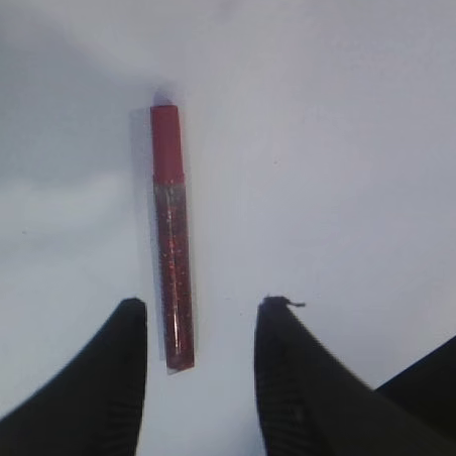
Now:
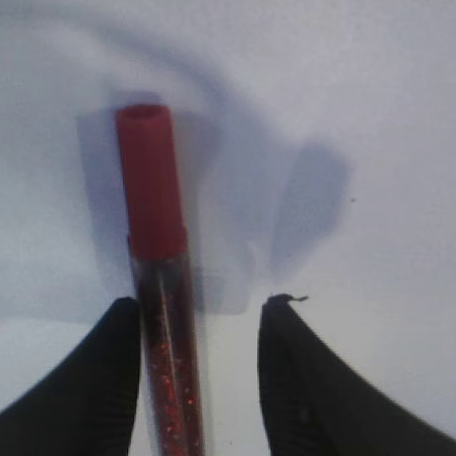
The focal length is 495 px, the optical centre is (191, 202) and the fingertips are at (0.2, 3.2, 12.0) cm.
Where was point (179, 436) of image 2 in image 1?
[176, 305]
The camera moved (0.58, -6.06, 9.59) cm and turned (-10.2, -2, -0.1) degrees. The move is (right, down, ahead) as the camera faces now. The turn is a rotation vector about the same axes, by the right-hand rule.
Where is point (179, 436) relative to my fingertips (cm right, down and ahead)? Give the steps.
Match in image 1: (176, 305)
Lens distortion: small
Corrected for the turn = (176, 305) rotated by (10.2, 2, 0.1) degrees = (193, 215)
Shift in y = 215 − 436 = -221 px
Pixels from centre = 215 − 202 = 13 px
Depth = (focal length × move down − pixels from centre × move ahead) / shift = (495 × (-6.06) − 13 × 9.59) / (-221) = (-2999.7 − 124.67) / (-221) = -3124.37 / (-221) = 14.1 cm
Right of the camera = (x − centre x) × depth / focal length = (179 − 191) × 14.1 / 495 = -0.3 cm
Down from the camera = (y − centre y) × depth / focal length = (436 − 202) × 14.1 / 495 = 6.7 cm
From the fingertips = (right, down, depth) − fingertips = (-0.3, 6.7, 14.1) − (0.2, 3.2, 12.0) = (-0.5, 3.5, 2.1) cm
Is that point where the fingertips would close? no
